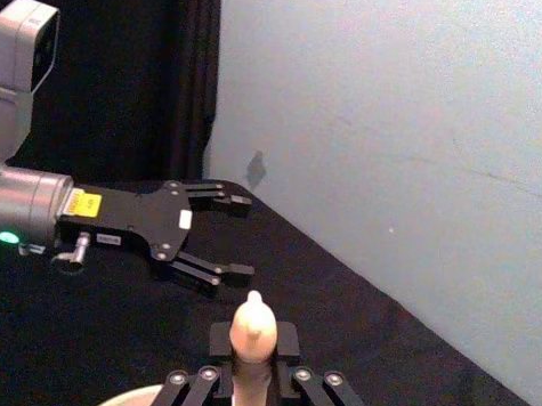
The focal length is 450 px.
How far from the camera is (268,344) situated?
14.4cm

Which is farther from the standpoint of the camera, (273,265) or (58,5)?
(58,5)

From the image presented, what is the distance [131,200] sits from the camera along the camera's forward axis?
34.9 cm

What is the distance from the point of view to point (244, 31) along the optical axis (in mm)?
825

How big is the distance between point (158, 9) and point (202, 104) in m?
0.21

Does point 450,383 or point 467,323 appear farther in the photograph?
point 467,323

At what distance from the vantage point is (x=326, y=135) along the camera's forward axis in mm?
644

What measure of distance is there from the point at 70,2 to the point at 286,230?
591 mm

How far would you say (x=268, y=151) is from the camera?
783 mm

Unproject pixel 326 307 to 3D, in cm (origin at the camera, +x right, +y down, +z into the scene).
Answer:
(6.1, 11.6, 51.1)

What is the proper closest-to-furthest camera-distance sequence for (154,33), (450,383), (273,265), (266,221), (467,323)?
1. (450,383)
2. (467,323)
3. (273,265)
4. (266,221)
5. (154,33)

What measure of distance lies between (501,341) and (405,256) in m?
0.13

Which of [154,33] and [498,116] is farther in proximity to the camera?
[154,33]

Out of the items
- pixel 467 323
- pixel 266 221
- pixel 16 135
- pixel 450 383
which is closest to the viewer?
pixel 16 135

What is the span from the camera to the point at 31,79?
242 mm

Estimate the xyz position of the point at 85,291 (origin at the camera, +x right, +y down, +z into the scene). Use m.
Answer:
(-0.198, 0.094, 0.463)

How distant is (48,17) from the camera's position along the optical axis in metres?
0.24

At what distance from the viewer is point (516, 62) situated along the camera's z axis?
16.15 inches

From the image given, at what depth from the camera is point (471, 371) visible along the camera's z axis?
1.443ft

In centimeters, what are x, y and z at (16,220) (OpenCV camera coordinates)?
(-18.4, 1.3, 30.9)

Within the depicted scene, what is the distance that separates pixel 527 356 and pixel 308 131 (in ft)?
1.30

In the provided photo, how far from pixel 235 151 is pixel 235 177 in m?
0.05
